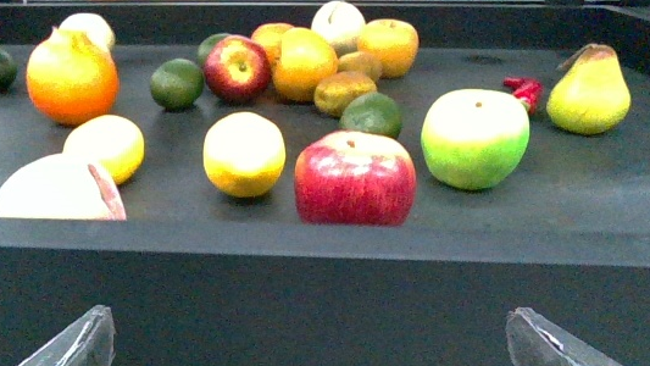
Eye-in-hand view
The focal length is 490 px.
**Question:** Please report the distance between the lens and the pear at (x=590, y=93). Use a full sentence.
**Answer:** The z-distance from the camera to the pear at (x=590, y=93) is 19.6 inches.

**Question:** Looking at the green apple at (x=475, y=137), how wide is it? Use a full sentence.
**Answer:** Edge to edge, the green apple at (x=475, y=137) spans 3.3 inches.

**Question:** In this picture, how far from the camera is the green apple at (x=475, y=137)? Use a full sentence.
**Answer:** The range from the camera to the green apple at (x=475, y=137) is 15.0 inches.

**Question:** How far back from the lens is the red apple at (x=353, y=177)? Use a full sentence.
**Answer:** The red apple at (x=353, y=177) is at a depth of 11.9 inches.

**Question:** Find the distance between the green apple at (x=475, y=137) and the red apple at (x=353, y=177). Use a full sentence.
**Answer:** The segment joining the green apple at (x=475, y=137) and the red apple at (x=353, y=177) has a length of 5.5 inches.

